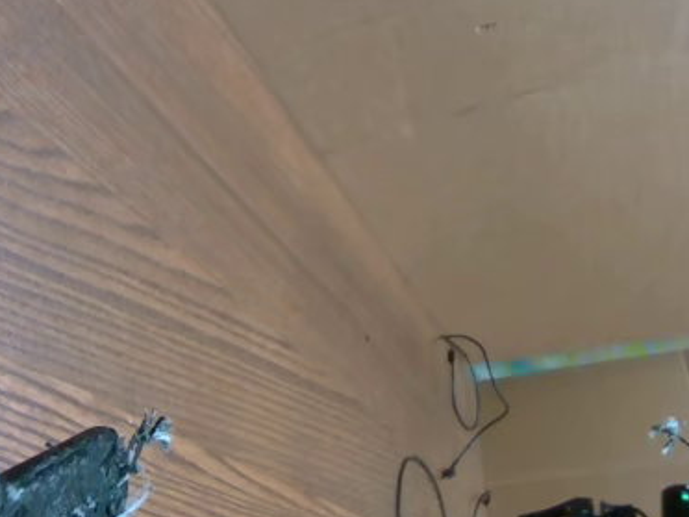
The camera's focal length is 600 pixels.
**Question:** Please compute the straight-line distance between the point at column 215, row 258 and the point at column 317, row 406. Report lengths in inches. Return JSON.
**Answer:** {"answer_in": 7.5}

**Question:** Please compute the straight-line distance between the point at column 630, row 440 and the point at column 532, row 490. Report lengths in inches. Return JSON.
**Answer:** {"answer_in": 8.3}

**Question:** Please compute the straight-line distance between the point at column 165, row 264 and the point at column 100, row 230. Report lengths in inches. Return JSON.
**Answer:** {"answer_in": 2.3}

**Question:** The point at column 165, row 264 nearer to the lens than the point at column 317, row 406? Return JSON.
**Answer:** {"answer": true}

**Question:** Can you see whether the point at column 28, row 260 or the point at column 532, row 490 is farther from the camera? Return JSON.
**Answer:** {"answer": "point at column 532, row 490"}

